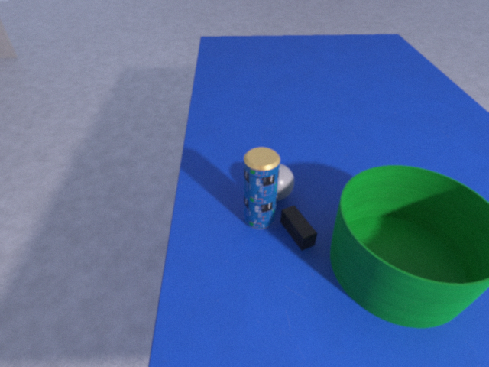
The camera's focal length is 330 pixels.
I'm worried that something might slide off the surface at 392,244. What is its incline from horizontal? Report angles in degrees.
0
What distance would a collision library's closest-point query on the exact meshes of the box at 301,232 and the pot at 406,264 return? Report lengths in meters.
0.022
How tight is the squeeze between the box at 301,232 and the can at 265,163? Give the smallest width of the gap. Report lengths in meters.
0.010
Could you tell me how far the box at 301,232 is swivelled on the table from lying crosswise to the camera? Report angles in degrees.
64
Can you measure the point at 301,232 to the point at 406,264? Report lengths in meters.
0.163
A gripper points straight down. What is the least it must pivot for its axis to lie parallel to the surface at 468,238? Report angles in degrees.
3
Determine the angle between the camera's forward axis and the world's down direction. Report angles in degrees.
48
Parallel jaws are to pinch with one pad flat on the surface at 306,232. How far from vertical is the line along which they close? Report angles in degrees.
1
